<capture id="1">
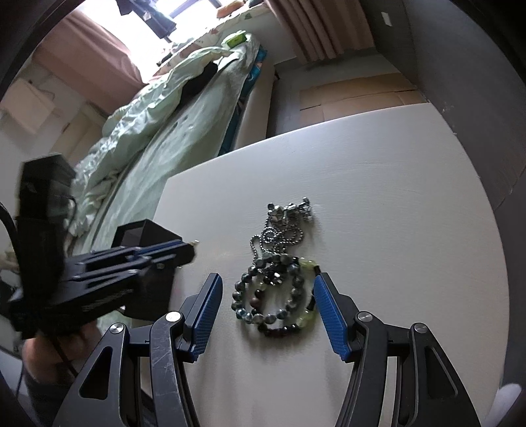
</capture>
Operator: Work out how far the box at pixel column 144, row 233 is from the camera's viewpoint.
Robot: 198 millimeters
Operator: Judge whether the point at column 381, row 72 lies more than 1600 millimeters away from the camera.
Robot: No
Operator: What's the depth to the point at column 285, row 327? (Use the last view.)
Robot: 139 millimeters
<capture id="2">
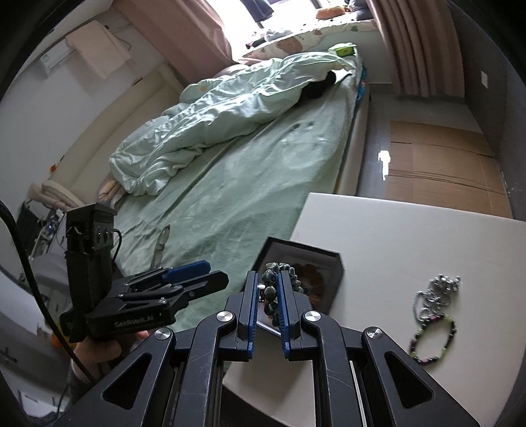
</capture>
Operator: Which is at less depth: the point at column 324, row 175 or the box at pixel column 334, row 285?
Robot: The box at pixel column 334, row 285
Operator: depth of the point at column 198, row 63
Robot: 1420 millimeters
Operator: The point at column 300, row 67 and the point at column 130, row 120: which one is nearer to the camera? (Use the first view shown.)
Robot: The point at column 130, row 120
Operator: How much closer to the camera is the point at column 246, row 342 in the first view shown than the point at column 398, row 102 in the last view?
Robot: 862 millimeters
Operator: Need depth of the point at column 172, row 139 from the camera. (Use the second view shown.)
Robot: 767 millimeters
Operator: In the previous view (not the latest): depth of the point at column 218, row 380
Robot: 142 millimeters
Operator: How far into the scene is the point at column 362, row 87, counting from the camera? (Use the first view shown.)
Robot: 806 millimeters
